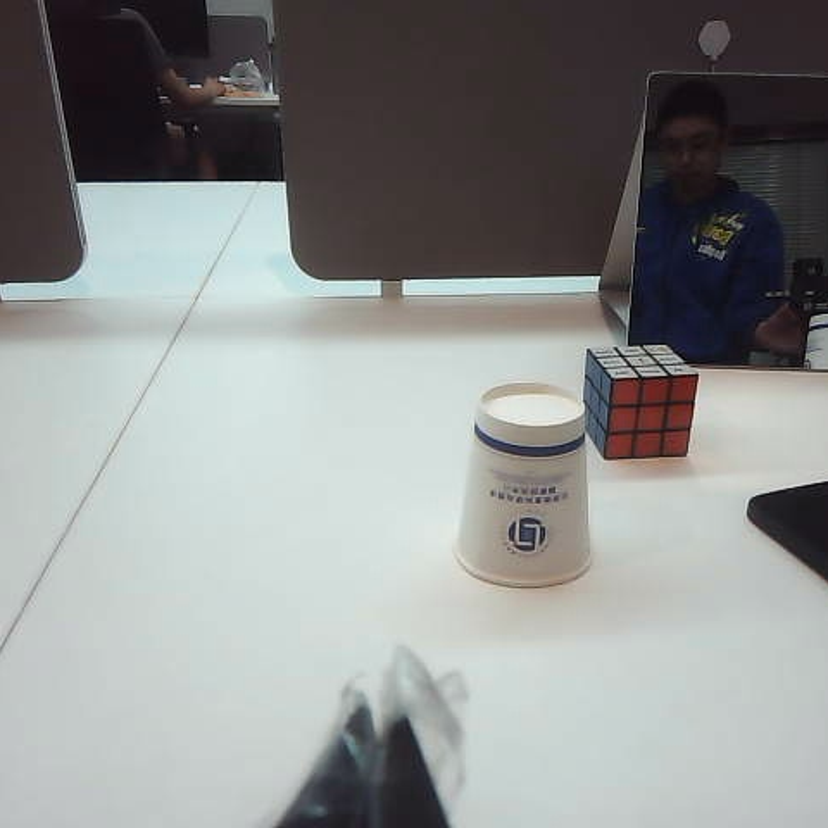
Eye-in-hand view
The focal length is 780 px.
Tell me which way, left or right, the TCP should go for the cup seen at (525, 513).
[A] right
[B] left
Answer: A
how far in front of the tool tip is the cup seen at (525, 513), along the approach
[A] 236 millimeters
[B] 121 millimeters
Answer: A
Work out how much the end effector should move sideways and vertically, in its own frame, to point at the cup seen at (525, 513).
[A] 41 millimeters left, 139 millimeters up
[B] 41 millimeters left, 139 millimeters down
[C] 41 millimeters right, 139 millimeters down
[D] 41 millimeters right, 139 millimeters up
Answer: C
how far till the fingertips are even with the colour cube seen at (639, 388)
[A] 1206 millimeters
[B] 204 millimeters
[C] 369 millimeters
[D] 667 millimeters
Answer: C
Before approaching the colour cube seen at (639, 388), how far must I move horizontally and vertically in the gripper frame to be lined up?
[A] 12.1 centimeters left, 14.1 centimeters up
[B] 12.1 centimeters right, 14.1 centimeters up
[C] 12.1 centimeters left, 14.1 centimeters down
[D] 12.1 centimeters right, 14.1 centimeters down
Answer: D
